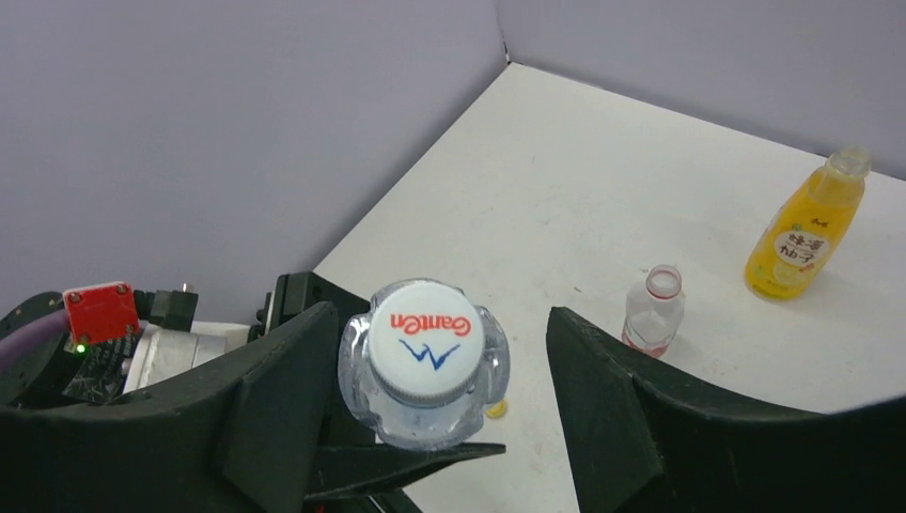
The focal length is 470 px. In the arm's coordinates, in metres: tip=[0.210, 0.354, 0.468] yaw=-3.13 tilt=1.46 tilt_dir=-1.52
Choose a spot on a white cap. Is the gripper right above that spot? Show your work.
White cap: pixel (425, 331)
Spot straight below the gripper: (569, 486)
Gap right in the picture ≈ -0.004 m
Gap up in the picture ≈ -0.007 m (measured parallel to the ground, though from here the point appears above the landing spot)
Picture right, in the arm's axes = (cos(yaw), sin(yaw)) = (cos(-3.13), sin(-3.13)) = (-1.000, -0.012)
Picture up, in the arm's axes = (-sin(yaw), cos(yaw)) = (0.012, -1.000)
Move = gap right × picture right + gap up × picture up = -0.004 × (-1.000, -0.012) + (-0.007) × (0.012, -1.000) = (0.004, 0.007) m
Target = tip + move = (0.210, 0.354) + (0.004, 0.007) = (0.214, 0.361) m
Length of the move = √(0.004² + 0.007²) = 0.008 m
Lined up (within 0.02 m)? 0.008 < 0.02, so yes
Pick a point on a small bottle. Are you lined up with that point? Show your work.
Small bottle: pixel (655, 298)
Spot straight below the gripper: (569, 486)
Gap right in the picture ≈ 0.117 m
Gap up in the picture ≈ 0.144 m
Picture right, in the arm's axes = (cos(yaw), sin(yaw)) = (cos(-3.13), sin(-3.13)) = (-1.000, -0.012)
Picture up, in the arm's axes = (-sin(yaw), cos(yaw)) = (0.012, -1.000)
Move = gap right × picture right + gap up × picture up = 0.117 × (-1.000, -0.012) + 0.144 × (0.012, -1.000) = (-0.115, -0.145) m
Target = tip + move = (0.210, 0.354) + (-0.115, -0.145) = (0.095, 0.209) m
Length of the move = √((-0.115)² + (-0.145)²) = 0.185 m
Lined up (within 0.02 m)? 0.185 ≥ 0.02, so no
